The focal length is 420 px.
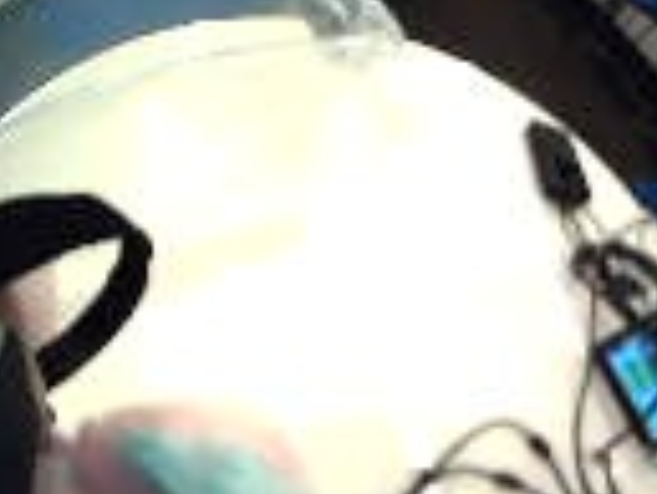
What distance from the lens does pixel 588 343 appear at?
334 millimetres

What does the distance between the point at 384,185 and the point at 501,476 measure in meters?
0.283

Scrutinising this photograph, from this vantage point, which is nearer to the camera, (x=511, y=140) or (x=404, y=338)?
(x=404, y=338)

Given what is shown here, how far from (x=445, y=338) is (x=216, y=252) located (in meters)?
0.205

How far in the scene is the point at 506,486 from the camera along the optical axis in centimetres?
25.9

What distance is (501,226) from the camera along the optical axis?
1.303 feet

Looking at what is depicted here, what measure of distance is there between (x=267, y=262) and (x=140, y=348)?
12.5 cm

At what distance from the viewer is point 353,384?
0.303m

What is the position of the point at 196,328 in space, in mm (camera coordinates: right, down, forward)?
(-105, 59, 316)

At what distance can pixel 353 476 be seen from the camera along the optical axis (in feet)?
0.877

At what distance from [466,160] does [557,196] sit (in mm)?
113

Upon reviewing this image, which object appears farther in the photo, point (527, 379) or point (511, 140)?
point (511, 140)

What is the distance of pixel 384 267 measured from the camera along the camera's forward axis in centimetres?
35.9

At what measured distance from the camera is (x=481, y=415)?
0.973 ft

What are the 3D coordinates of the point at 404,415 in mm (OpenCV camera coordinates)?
(54, 126, 293)

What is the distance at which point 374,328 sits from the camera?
0.329m

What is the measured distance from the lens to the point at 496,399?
303 mm

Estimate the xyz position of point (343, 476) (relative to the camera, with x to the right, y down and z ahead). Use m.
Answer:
(0.004, 0.160, 0.267)

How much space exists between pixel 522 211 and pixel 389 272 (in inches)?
6.74

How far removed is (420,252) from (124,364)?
267 mm
